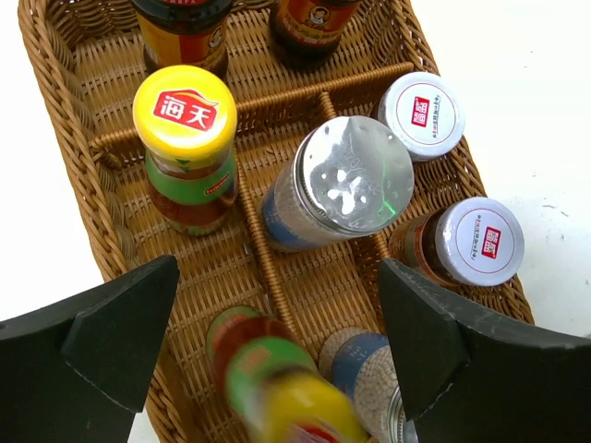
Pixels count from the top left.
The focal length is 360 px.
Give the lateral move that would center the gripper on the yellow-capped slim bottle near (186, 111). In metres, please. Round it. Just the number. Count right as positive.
-0.03
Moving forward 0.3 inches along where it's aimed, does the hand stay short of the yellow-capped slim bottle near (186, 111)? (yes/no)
yes
